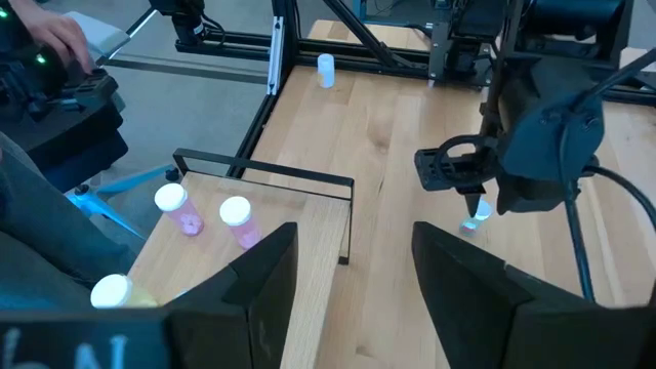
Which sideways nudge to the pale yellow bottle located at (x=117, y=293) is the risky one with the bottle cap located at (x=236, y=206) nearby, right or left from the camera's view? right
Which border of the frame, left or right, lies furthest from the pale yellow bottle located at (x=117, y=293)? right
If y grows downward from the top of the photo, does the bottle cap located at (x=236, y=206) have a smaller y than the pale yellow bottle located at (x=117, y=293)? yes
